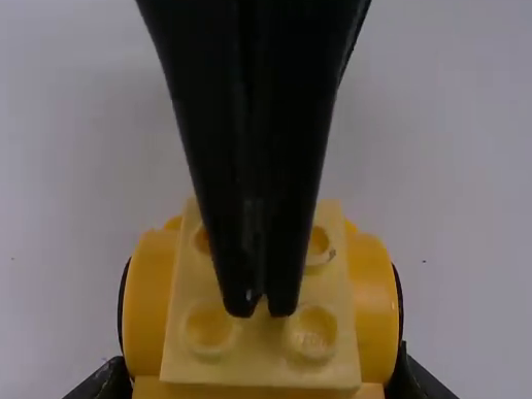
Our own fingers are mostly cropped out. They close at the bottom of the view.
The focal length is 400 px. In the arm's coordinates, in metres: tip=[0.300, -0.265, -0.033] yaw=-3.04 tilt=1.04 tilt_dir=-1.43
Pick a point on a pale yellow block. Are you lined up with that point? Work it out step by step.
Pale yellow block: at (259, 340)
Going straight down, the gripper lands at: (248, 382)
Gap right in the picture ≈ 0.003 m
Gap up in the picture ≈ 0.000 m
Picture right, in the arm's axes = (cos(yaw), sin(yaw)) = (cos(-3.04), sin(-3.04)) = (-0.995, -0.101)
Picture up, in the arm's axes = (-sin(yaw), cos(yaw)) = (0.101, -0.995)
Move = gap right * picture right + gap up * picture up = 0.003 * (-0.995, -0.101) + 0.000 * (0.101, -0.995) = (-0.003, 0.000) m
Goal = tip + move = (0.300, -0.265) + (-0.003, 0.000) = (0.297, -0.265) m
Distance to move = sqrt((-0.003)^2 + 0.000^2) = 0.003 m
Lined up (within 0.02 m)? 0.003 < 0.02, so yes
